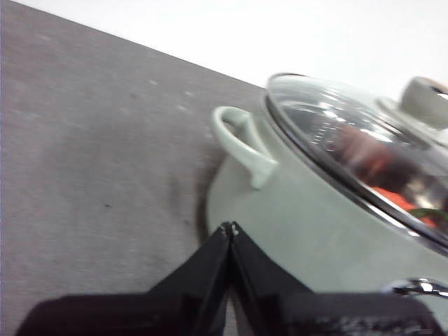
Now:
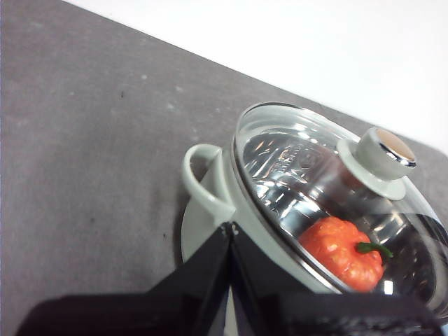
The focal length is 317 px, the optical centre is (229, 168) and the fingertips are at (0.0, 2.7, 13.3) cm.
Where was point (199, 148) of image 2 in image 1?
[227, 111]
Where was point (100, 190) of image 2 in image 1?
[113, 178]
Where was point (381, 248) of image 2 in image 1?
[437, 212]
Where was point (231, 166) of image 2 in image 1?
[266, 122]
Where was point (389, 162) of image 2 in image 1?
[443, 103]
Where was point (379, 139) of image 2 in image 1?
[428, 83]
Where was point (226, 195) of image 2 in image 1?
[265, 151]
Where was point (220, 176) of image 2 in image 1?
[254, 135]
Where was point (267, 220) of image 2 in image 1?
[322, 167]
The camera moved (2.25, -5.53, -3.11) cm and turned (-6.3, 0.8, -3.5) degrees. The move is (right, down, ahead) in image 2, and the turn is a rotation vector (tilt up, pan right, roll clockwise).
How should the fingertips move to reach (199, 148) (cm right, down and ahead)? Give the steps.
Same point in image 1: (227, 111)
Lens distortion: small
Corrected for the turn = (227, 111) rotated by (6.3, -0.8, 3.5) degrees = (227, 74)
Shift in y = 74 − 148 = -74 px
Pixels from centre = 74 − 168 = -94 px
Depth = (focal length × move down − pixels from centre × move ahead) / shift = (317 × (-5.53) − (-94) × (-3.11)) / (-74) = (-1753.01 − 292.34) / (-74) = -2045.35 / (-74) = 27.6 cm
Right of the camera = (x − centre x) × depth / focal length = (199 − 229) × 27.6 / 317 = -2.6 cm
Down from the camera = (y − centre y) × depth / focal length = (148 − 168) × 27.6 / 317 = -1.7 cm
Offset = (right, down, depth) − fingertips = (-2.6, -1.7, 27.6) − (0.0, 2.7, 13.3) = (-2.6, -4.4, 14.3) cm
Between the fingers? no
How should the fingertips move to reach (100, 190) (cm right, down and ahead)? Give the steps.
Same point in image 1: (113, 178)
Lens distortion: small
Corrected for the turn = (113, 178) rotated by (6.3, -0.8, 3.5) degrees = (108, 136)
Shift in y = 136 − 190 = -54 px
Pixels from centre = 136 − 168 = -32 px
Depth = (focal length × move down − pixels from centre × move ahead) / shift = (317 × (-5.53) − (-32) × (-3.11)) / (-54) = (-1753.01 − 99.52) / (-54) = -1852.53 / (-54) = 34.3 cm
Right of the camera ≈ -13.8 cm
Down from the camera ≈ 2.3 cm
Offset = (right, down, depth) − fingertips = (-13.8, 2.3, 34.3) − (0.0, 2.7, 13.3) = (-13.8, -0.4, 21.0) cm
Between the fingers? no
